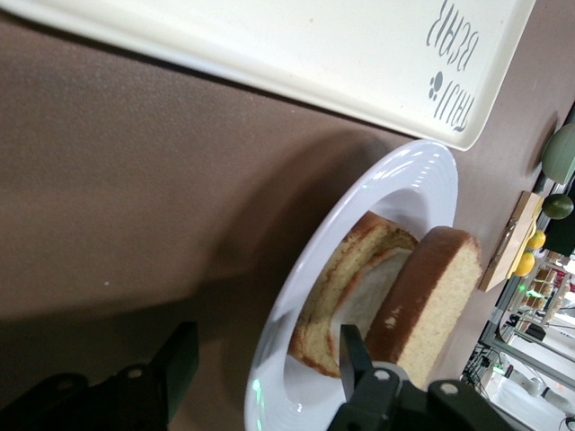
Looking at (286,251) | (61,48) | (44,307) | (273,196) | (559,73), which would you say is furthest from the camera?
(559,73)

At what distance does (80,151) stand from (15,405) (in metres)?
0.072

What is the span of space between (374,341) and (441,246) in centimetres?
5.8

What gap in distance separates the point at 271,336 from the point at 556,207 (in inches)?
40.00

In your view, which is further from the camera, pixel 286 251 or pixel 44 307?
pixel 286 251

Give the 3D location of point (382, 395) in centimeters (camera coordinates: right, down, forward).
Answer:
(2.7, 5.2, 10.2)

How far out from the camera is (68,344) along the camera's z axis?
119 millimetres

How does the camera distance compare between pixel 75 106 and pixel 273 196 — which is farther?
pixel 273 196

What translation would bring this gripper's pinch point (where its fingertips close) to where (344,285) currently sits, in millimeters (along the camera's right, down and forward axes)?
(41, -25, 36)

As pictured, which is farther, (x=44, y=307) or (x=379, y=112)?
(x=379, y=112)

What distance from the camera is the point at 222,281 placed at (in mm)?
163

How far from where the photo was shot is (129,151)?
0.109 meters

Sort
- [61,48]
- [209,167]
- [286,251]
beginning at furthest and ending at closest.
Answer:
[286,251]
[209,167]
[61,48]

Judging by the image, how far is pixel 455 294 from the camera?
20.4 cm

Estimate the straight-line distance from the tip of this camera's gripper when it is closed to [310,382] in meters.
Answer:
0.083

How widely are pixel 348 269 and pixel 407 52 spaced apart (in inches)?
5.14

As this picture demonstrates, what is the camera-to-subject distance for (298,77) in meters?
0.147

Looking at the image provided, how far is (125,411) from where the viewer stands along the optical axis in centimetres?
8.8

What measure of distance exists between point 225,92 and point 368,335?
0.425 ft

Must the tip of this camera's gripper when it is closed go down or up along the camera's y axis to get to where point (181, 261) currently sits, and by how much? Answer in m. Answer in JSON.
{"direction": "up", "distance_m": 0.045}

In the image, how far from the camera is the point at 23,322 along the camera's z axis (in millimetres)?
105

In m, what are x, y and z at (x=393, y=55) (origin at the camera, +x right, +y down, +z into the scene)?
(0.058, -0.091, 0.192)

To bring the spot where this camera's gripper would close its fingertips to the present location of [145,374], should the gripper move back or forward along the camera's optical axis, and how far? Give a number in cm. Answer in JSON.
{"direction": "back", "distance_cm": 5.3}

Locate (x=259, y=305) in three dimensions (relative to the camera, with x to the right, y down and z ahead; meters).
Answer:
(-0.017, 0.047, 0.191)

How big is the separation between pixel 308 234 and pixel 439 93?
150 mm

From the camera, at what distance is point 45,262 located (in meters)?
0.103

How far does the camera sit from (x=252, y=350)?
20.3cm
